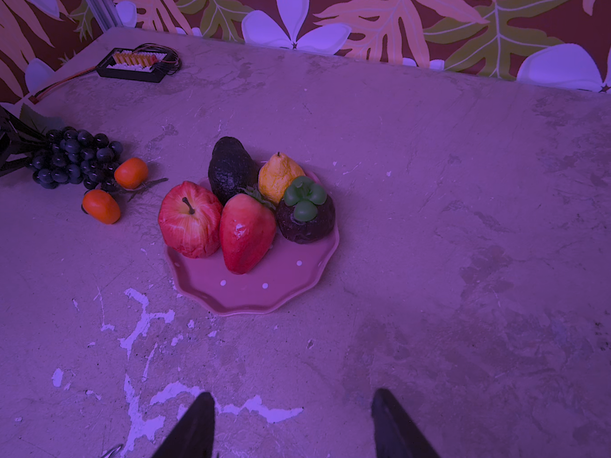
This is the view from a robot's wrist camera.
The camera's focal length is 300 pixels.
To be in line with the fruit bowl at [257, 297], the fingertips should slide 0.032 meters to the left.
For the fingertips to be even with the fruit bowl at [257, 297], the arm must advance 0.192 meters.
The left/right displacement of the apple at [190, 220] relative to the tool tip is 0.094 meters to the left.
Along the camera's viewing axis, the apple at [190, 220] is 0.293 meters out.
